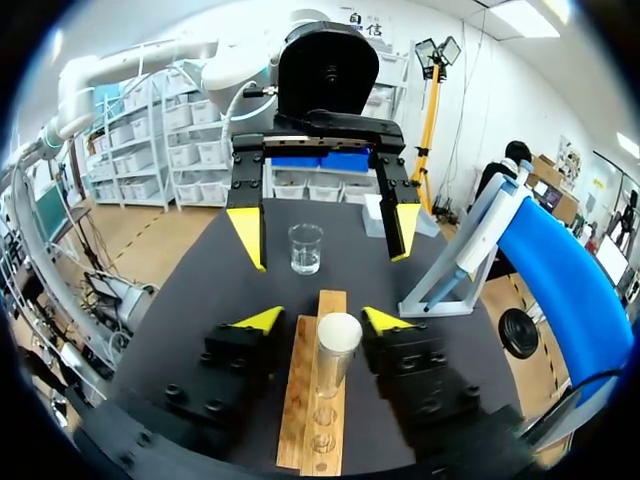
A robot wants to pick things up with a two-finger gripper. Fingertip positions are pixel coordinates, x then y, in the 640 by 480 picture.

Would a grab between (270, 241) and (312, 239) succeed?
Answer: No

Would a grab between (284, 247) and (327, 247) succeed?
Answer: Yes

